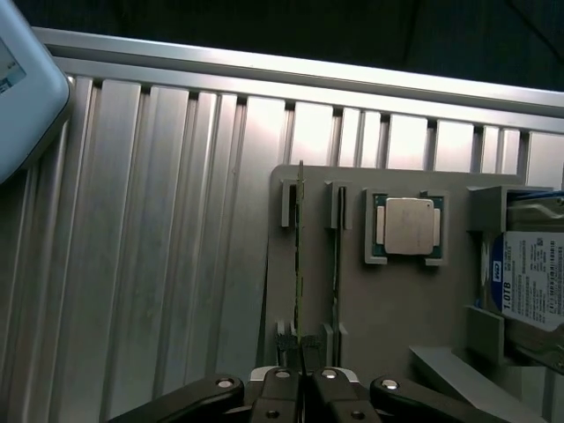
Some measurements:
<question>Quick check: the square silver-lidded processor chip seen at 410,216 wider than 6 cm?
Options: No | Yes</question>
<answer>No</answer>
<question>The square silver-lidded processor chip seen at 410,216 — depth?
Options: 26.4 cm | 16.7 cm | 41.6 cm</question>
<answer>26.4 cm</answer>
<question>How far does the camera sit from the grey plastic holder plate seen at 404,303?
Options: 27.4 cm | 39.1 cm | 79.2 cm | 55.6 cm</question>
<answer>27.4 cm</answer>
